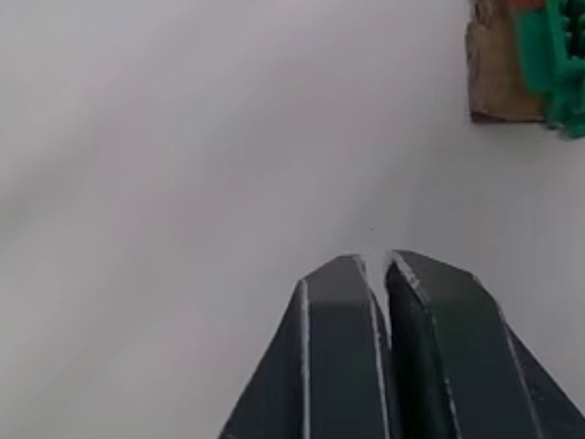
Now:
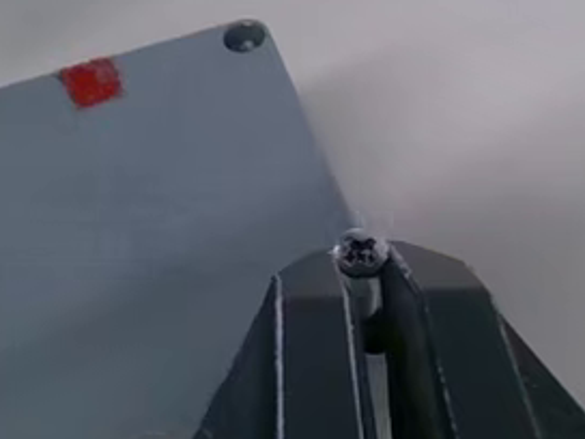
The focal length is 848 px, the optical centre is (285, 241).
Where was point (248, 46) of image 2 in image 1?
out of view
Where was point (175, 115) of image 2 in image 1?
out of view
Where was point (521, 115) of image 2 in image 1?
out of view
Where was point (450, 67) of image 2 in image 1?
out of view
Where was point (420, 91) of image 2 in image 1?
out of view
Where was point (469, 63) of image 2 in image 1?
out of view
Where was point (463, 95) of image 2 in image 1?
out of view
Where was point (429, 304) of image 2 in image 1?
on the gripper
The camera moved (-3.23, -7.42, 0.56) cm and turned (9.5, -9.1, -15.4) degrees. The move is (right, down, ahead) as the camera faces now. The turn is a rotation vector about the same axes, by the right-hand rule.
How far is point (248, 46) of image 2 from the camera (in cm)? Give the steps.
Same point in image 1: out of view, so can't triangulate
Estimated depth ≈ 15.0 cm
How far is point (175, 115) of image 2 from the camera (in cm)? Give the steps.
Same point in image 1: out of view, so can't triangulate
Estimated depth ≈ 14.2 cm
